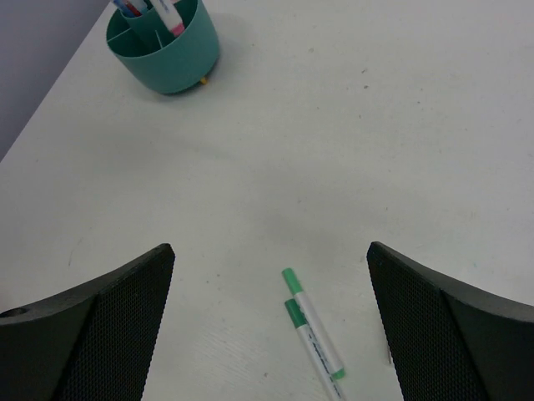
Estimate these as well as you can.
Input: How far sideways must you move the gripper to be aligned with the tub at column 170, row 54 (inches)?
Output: With respect to the gripper tips, the lateral displacement of the tub at column 170, row 54 is 5.5 in to the left.
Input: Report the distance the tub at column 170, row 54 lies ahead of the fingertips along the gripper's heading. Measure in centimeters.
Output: For the fingertips to be even with the tub at column 170, row 54, the arm must advance 35.8 cm.
